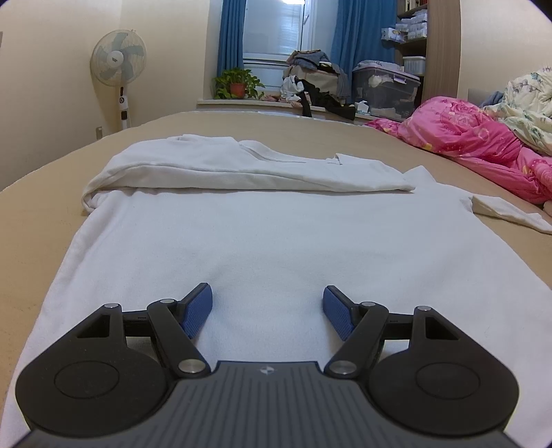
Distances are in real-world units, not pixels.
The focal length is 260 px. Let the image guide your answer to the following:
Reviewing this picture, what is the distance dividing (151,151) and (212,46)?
2.20m

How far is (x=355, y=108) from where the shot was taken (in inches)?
73.57

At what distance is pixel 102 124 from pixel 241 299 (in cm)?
216.6

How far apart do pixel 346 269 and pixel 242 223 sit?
3.63 inches

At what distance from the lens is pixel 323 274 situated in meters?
0.16

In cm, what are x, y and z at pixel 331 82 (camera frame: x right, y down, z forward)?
(57.3, -130.5, 198.5)

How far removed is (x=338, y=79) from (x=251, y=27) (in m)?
1.13

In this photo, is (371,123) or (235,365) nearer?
(235,365)

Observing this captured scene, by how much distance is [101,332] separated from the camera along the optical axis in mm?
74

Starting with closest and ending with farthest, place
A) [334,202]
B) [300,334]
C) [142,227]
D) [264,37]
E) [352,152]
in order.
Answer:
[300,334]
[142,227]
[334,202]
[352,152]
[264,37]

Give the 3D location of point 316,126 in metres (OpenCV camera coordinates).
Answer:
(0.207, -0.430, 1.018)

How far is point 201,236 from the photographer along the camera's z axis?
189mm

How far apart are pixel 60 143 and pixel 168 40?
1149 millimetres

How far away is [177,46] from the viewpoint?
61.87 inches

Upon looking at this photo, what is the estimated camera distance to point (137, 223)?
7.69 inches

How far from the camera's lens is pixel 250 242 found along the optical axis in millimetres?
188

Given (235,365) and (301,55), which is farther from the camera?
(301,55)

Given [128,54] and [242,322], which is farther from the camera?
[128,54]

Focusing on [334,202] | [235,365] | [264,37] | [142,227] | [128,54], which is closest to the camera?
[235,365]

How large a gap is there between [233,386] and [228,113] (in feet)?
4.46

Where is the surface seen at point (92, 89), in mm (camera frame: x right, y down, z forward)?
(-1319, -1039, 1378)

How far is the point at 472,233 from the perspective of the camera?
0.743 feet

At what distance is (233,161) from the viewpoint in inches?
11.08
